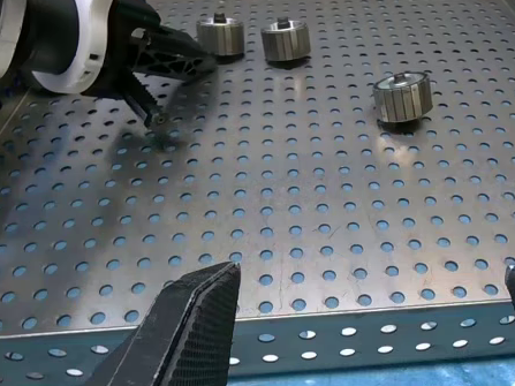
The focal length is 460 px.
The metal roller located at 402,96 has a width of 3.4 cm.
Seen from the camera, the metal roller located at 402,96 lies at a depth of 27.5 cm.
